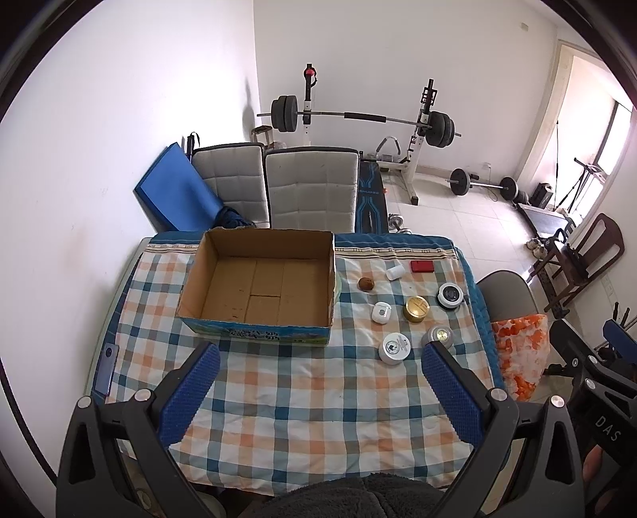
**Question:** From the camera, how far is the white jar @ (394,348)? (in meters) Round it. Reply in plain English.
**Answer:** From the viewpoint of this photo, the white jar @ (394,348) is 0.50 m away.

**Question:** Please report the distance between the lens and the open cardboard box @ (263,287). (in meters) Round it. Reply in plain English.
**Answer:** The camera depth at the open cardboard box @ (263,287) is 0.62 m.

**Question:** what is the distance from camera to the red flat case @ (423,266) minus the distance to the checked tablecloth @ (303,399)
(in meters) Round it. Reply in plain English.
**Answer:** The range offset of the red flat case @ (423,266) beyond the checked tablecloth @ (303,399) is 0.19 m.

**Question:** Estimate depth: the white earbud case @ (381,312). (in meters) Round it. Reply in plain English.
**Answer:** The camera's distance to the white earbud case @ (381,312) comes out to 0.58 m.

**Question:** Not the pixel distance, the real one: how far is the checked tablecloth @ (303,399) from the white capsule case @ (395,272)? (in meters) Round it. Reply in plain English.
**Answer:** As the crow flies, the checked tablecloth @ (303,399) to the white capsule case @ (395,272) is 0.39 m.

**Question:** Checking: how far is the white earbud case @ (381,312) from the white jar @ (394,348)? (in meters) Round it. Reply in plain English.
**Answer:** From the white earbud case @ (381,312) to the white jar @ (394,348) it is 0.11 m.

